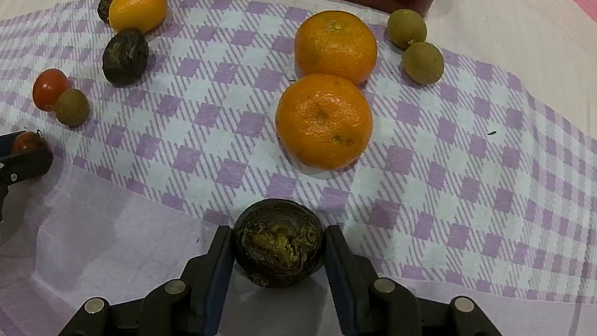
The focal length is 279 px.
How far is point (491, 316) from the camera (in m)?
0.105
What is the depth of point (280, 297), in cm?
12.1
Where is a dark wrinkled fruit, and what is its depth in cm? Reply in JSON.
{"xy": [277, 242], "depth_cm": 10.4}
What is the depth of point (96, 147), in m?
0.148
